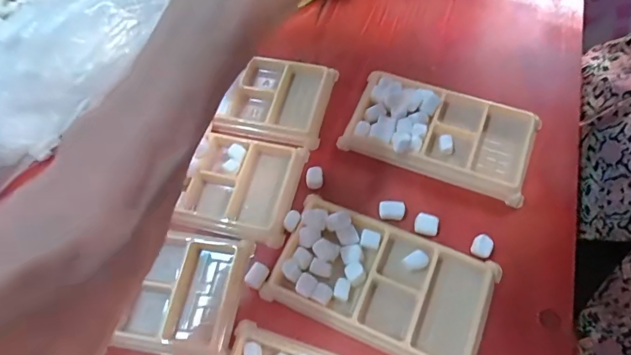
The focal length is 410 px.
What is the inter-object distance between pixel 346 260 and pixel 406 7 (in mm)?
261

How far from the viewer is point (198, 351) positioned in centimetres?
25.1

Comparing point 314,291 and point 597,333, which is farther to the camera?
point 597,333

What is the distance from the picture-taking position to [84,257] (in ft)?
0.417

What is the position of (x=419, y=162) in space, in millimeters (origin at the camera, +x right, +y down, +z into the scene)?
(76, -11, 298)

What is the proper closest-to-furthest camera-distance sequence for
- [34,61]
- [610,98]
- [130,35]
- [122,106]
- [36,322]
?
[36,322] < [122,106] < [34,61] < [130,35] < [610,98]

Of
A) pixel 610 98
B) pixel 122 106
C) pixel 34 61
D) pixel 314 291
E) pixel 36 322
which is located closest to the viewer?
pixel 36 322

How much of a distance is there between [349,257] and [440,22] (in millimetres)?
248

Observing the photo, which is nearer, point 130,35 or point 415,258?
point 415,258

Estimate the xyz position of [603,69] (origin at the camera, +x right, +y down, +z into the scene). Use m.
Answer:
(0.283, -0.106, 0.401)

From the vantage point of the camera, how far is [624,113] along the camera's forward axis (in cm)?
34.9

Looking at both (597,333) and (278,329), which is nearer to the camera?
(278,329)

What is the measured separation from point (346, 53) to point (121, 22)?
18.5 centimetres

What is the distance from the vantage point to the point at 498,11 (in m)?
0.398

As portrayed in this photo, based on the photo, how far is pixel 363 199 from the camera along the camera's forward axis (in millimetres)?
296

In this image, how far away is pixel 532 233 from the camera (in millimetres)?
280

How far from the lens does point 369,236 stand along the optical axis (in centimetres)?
27.3

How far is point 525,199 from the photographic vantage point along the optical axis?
0.951ft

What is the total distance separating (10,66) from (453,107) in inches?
12.83

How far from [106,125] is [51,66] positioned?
20.1cm

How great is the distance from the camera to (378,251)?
26.9 centimetres

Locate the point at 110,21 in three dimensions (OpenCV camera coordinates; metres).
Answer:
(-0.159, -0.121, 0.316)

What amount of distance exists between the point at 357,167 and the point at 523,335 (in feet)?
0.499
